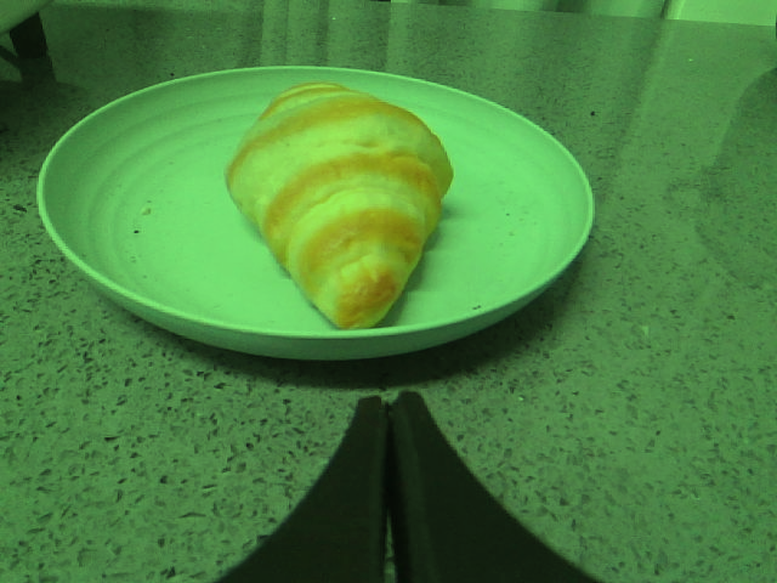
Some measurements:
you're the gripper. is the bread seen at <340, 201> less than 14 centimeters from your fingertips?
Yes.
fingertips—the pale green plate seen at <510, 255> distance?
13.0 centimeters.
